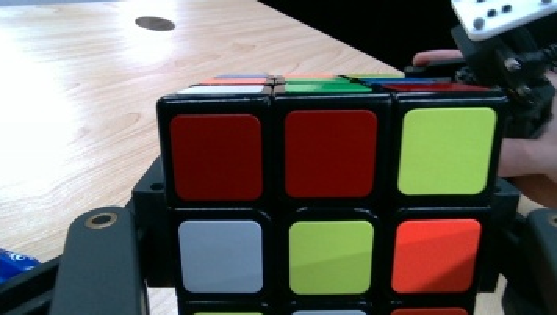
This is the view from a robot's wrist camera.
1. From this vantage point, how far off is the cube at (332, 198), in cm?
Roughly 7 centimetres.
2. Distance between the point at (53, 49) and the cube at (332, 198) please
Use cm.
Straight line: 36 centimetres.
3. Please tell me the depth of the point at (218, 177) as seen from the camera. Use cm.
Approximately 7 centimetres.
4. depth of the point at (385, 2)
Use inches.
It's about 40 inches away.
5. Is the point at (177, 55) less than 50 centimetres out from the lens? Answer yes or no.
Yes.
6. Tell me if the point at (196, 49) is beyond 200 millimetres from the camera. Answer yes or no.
Yes.
